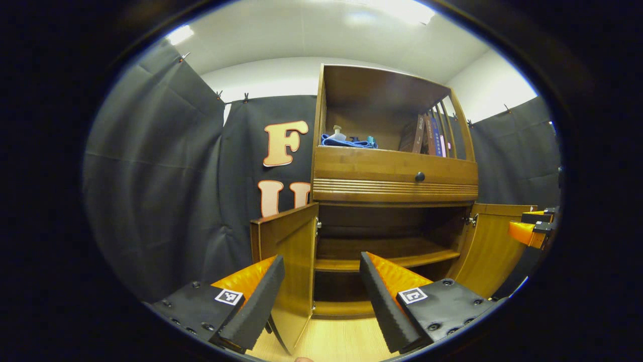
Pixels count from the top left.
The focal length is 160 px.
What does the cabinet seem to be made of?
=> Brown wood
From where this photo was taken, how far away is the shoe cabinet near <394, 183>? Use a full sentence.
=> The distance from the camera to the shoe cabinet near <394, 183> is 37.6cm.
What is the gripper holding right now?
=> The gripper isn't holding anything; its jaws are open and empty.
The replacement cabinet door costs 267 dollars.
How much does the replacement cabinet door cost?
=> 267 dollars
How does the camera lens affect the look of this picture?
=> Fisheye distortion with dark, rounded edges
